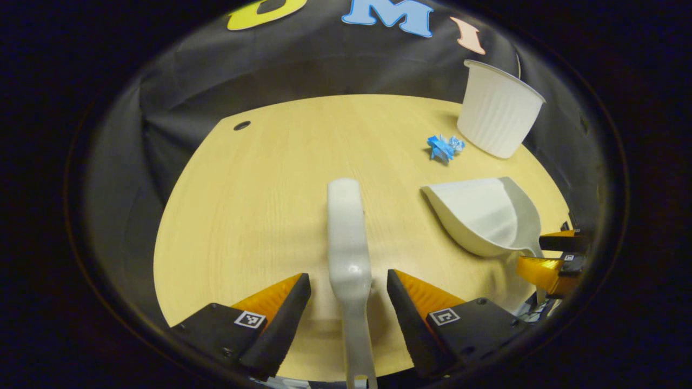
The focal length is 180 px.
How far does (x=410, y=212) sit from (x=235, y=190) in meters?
0.278

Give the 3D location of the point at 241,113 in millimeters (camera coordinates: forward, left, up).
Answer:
(477, 380, 344)

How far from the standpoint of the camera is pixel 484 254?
15.9 centimetres

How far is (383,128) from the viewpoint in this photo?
0.360 metres

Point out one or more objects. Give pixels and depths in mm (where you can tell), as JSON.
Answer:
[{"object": "dustpan", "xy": [481, 213]}, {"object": "small white broom", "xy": [347, 254]}, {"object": "wooden desk", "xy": [259, 206], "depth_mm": 233}, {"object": "bin", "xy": [500, 116]}]

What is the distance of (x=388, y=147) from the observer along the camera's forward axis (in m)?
0.316

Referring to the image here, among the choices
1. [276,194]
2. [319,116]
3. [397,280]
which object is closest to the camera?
[397,280]

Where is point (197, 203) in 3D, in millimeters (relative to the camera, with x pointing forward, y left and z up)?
(237, 279, -15)

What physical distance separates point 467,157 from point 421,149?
12.1 cm

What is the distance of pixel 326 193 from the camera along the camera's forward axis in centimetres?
24.6

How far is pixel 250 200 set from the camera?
0.239m

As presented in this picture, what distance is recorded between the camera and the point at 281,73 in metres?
0.393

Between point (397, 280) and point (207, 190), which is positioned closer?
point (397, 280)

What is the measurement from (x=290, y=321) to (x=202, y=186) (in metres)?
0.337

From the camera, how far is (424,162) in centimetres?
29.0

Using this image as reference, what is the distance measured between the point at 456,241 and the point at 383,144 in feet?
0.778

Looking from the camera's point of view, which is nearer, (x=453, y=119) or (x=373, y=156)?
(x=373, y=156)

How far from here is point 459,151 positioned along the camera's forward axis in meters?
0.305
